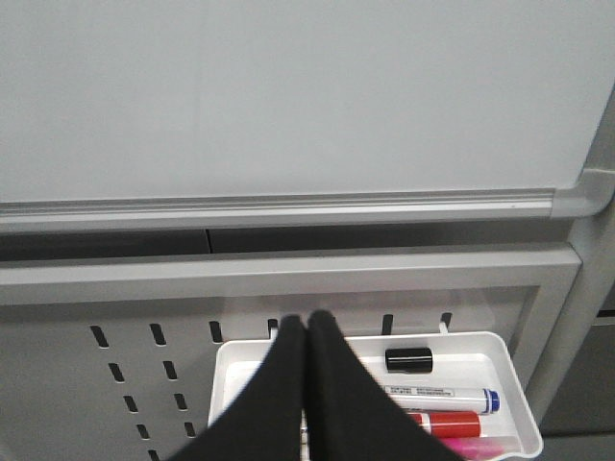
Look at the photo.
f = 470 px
The camera sees the white perforated panel @ (135, 375) at a depth of 35.5 centimetres.
The straight-line distance between the white tray @ (500, 351) and the blue-capped marker @ (447, 396) is 5.1 centimetres.
Of the black cap @ (409, 360) and the point at (466, 36), the more remote from the camera is the black cap @ (409, 360).
The white tray @ (500, 351) has a depth from the camera of 32.3 centimetres.
Straight-line distance, the black cap @ (409, 360) to the white perforated panel @ (135, 375): 20.3 centimetres.
A straight line from the red marker @ (447, 423) to the point at (466, 36) would be 22.1 centimetres long.
